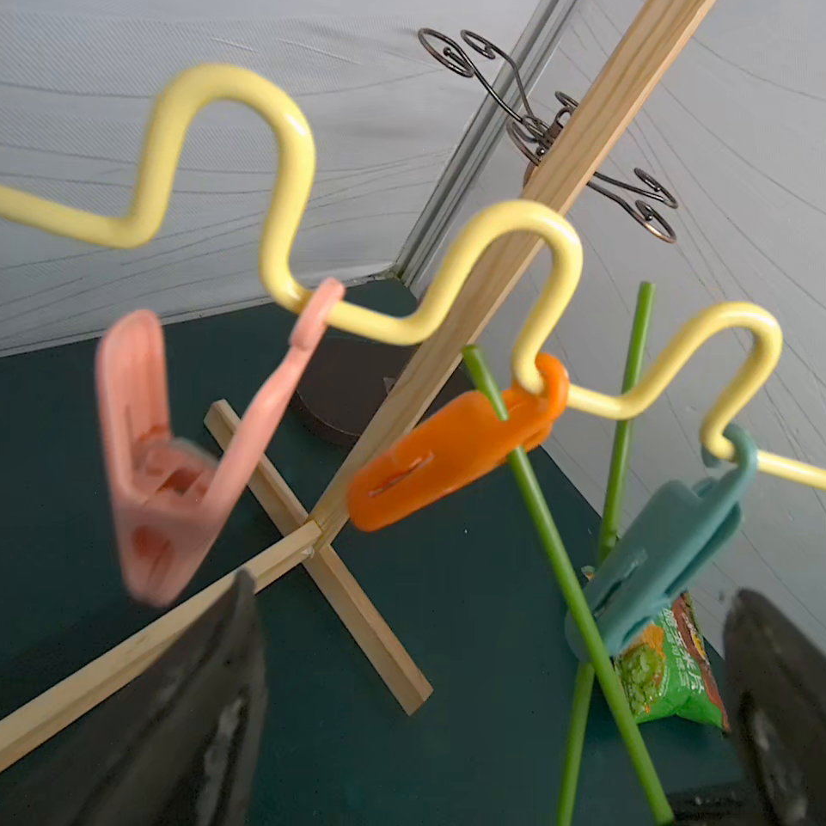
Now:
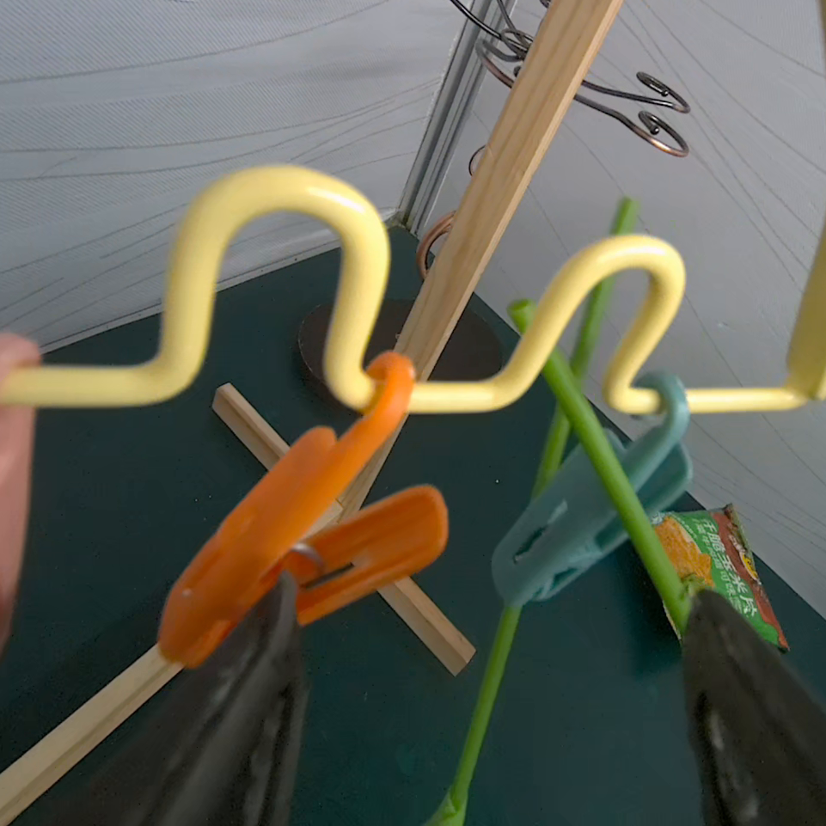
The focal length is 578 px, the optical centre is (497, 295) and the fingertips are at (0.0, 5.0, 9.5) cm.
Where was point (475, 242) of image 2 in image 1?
[484, 298]
